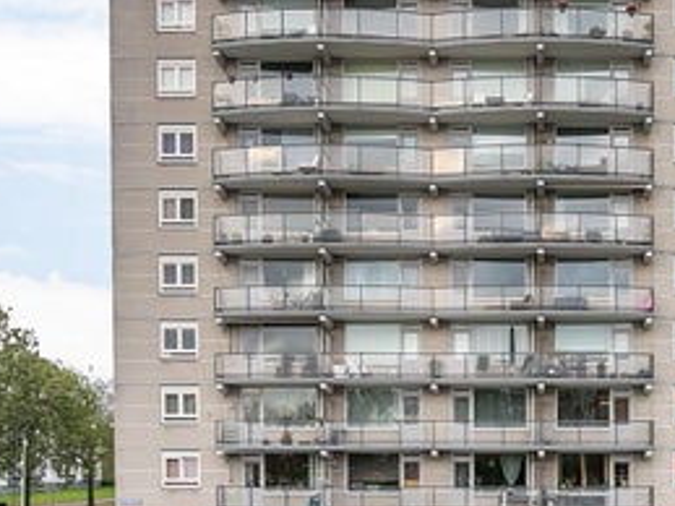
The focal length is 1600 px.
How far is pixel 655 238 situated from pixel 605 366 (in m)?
5.34

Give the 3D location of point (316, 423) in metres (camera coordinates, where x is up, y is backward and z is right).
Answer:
(-6.43, -61.52, -0.75)

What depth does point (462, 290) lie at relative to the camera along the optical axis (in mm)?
61586

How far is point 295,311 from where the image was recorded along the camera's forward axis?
61.3 m

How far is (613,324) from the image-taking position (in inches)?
2409

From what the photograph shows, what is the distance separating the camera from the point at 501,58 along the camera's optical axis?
62028mm

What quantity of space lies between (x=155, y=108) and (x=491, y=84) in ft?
43.1

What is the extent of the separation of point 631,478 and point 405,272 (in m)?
11.7

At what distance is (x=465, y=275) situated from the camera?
61.9 meters

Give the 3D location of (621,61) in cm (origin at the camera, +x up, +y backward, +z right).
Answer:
(746, -6154, 1106)

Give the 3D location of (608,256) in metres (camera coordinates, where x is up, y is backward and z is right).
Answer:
(-0.17, -61.23, 10.43)

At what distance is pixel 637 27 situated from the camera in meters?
60.8

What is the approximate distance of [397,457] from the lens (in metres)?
61.5

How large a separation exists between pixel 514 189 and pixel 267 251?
982 cm

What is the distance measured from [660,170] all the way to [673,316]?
5.65m

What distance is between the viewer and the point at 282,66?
63358 mm

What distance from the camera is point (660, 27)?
6143 cm

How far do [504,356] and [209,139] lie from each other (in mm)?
14171
